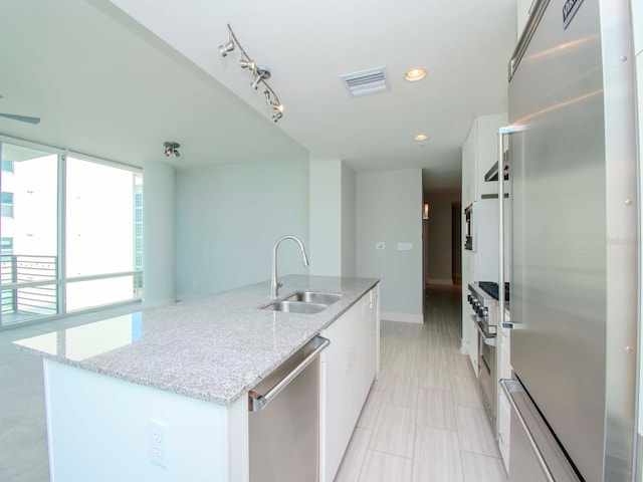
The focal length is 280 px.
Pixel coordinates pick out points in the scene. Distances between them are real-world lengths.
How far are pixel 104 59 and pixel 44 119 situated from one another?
213 centimetres

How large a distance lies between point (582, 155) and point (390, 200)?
4.31m

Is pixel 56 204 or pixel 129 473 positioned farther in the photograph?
pixel 56 204

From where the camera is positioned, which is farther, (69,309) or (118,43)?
(69,309)

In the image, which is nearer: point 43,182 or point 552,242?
point 552,242

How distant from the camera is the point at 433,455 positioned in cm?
177

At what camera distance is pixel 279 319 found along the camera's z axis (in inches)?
55.5

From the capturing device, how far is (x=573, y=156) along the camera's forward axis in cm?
62

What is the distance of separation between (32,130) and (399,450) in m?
5.68

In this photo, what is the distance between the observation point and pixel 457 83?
2105 millimetres

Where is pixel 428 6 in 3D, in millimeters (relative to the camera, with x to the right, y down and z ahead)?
(528, -1158, 1382)

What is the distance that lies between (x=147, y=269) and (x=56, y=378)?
16.1 ft

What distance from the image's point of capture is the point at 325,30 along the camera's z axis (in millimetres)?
1540

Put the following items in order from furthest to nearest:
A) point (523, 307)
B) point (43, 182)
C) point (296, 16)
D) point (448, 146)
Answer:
point (43, 182) > point (448, 146) > point (296, 16) > point (523, 307)

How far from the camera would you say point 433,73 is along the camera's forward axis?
6.45 ft

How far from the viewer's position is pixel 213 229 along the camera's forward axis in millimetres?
5727

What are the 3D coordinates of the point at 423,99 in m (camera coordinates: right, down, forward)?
(0.85, -1.18, 2.34)

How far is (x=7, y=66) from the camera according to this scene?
7.82ft

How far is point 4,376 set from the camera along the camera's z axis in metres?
2.71

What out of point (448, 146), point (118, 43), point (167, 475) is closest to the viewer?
point (167, 475)

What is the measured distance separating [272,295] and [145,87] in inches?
93.5

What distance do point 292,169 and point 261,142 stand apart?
0.97 m

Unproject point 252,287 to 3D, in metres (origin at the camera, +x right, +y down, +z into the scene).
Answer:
(-0.59, 0.40, 2.38)
